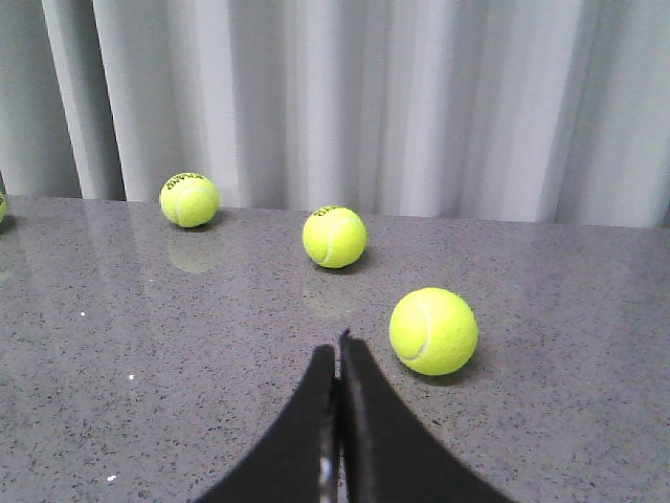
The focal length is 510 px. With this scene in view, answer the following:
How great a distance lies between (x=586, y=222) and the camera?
699mm

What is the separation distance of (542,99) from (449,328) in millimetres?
372

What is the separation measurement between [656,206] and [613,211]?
0.156 feet

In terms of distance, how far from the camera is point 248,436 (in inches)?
13.69

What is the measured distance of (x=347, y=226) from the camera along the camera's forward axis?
1.710ft

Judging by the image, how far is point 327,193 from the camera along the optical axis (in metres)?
0.692

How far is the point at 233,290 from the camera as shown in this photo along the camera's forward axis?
0.512 meters

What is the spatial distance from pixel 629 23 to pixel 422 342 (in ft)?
1.545

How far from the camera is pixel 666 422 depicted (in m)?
0.363

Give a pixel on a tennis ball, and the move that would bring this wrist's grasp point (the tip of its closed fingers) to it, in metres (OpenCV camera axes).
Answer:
[434, 331], offset (0.072, 0.035, 0.256)

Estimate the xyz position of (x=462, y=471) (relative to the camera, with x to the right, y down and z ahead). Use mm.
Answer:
(17, 30, 68)

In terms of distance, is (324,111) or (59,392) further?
(324,111)

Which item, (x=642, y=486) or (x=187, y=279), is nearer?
(x=642, y=486)

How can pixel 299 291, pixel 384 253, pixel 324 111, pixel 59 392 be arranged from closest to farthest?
1. pixel 59 392
2. pixel 299 291
3. pixel 384 253
4. pixel 324 111

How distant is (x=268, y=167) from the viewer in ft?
2.298

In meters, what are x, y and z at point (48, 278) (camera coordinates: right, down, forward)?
(-0.287, 0.039, 0.528)

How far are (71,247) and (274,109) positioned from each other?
0.295m

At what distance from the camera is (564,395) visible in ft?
1.269
